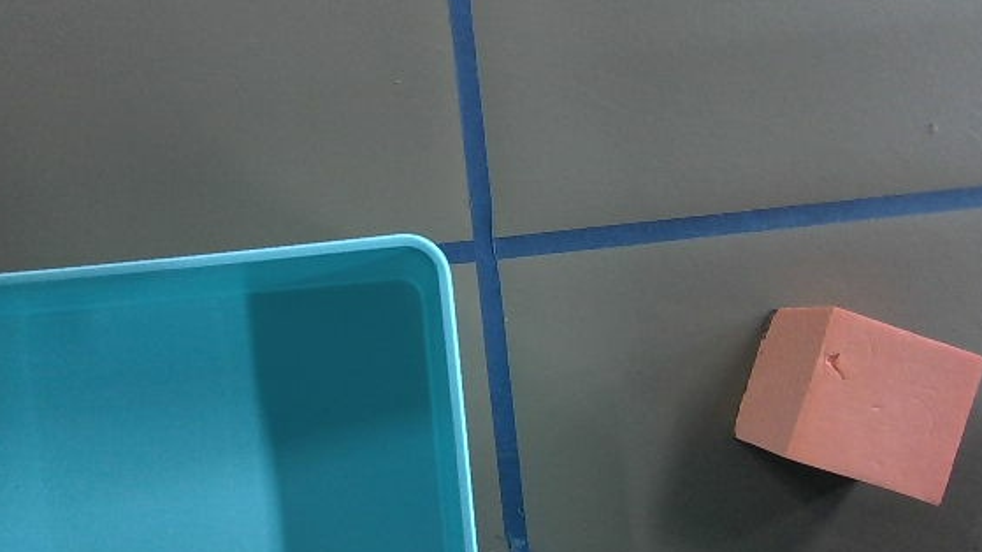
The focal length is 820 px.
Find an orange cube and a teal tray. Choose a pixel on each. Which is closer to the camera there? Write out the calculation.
Orange cube: at (863, 398), depth ≈ 31.1 cm
Teal tray: at (173, 484), depth ≈ 36.6 cm
Depths: 31.1 < 36.6
Closer to the camera: orange cube
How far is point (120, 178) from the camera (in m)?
0.37
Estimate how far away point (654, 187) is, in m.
0.37
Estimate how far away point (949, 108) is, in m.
0.37
